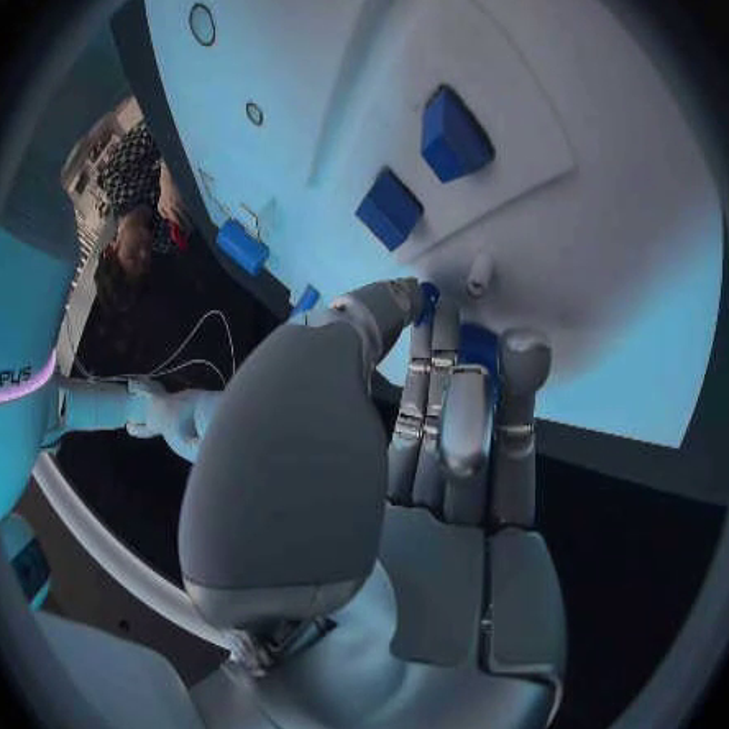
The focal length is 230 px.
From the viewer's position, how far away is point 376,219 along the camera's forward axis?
0.270 ft

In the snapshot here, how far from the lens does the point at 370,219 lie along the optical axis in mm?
84

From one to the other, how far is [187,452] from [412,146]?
0.437 metres

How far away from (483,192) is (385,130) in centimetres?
4.0

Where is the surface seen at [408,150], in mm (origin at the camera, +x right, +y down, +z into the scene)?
(16, -64, 68)

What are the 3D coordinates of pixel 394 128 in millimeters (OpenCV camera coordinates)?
(11, -68, 63)

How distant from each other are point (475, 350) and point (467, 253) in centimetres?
5.3

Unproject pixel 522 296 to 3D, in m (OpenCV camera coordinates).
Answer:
(0.078, -0.028, 0.092)

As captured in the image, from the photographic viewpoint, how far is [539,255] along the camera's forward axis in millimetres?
71

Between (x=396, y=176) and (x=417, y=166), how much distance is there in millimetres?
12

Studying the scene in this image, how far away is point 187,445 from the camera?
299 millimetres

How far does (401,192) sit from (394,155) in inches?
0.50

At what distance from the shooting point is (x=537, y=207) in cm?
5.8

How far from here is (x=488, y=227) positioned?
0.079 metres

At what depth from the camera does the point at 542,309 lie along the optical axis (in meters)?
0.088

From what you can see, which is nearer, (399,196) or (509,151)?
(509,151)

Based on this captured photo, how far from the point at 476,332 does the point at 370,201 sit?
94 millimetres

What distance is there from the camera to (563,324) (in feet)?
0.273

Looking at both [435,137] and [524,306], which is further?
[524,306]

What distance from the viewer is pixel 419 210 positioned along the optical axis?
0.279 feet
